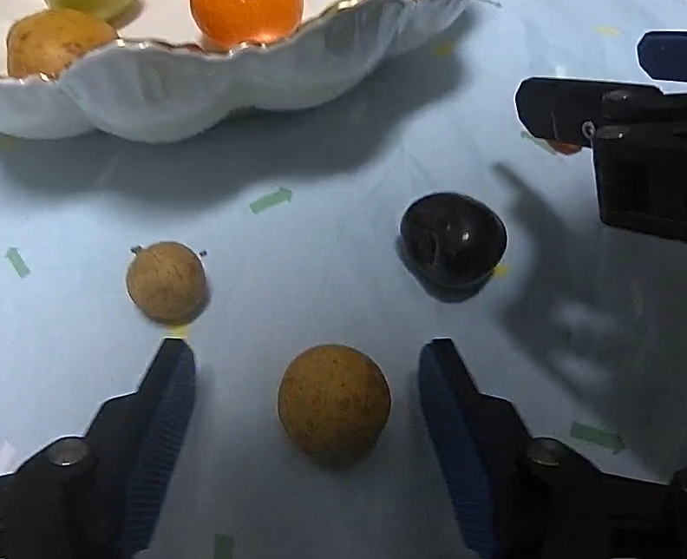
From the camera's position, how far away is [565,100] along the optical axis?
0.13m

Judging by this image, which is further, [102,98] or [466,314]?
[466,314]

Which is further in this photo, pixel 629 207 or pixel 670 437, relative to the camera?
pixel 670 437

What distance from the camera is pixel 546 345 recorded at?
0.14m

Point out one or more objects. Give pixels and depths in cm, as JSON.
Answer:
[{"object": "tan round fruit", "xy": [332, 404], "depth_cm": 11.2}, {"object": "scalloped bowl", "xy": [225, 111], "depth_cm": 14.9}]

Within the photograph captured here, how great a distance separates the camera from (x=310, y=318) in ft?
0.48

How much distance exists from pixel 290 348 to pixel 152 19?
0.18m

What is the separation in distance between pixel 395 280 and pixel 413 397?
0.118ft

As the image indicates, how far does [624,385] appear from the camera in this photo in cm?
13.2

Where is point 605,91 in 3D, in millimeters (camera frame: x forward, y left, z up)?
(113, -65, 44)

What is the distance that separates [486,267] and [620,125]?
59 mm

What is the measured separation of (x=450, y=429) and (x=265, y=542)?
0.05m

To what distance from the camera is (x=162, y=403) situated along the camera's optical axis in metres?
0.10

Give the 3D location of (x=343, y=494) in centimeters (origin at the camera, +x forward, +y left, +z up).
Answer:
(12.0, -0.1, -5.1)

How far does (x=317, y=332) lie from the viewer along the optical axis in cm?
14.5

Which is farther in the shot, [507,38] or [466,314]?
[507,38]

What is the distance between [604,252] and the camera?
6.20 inches

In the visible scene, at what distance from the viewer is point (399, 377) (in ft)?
0.45
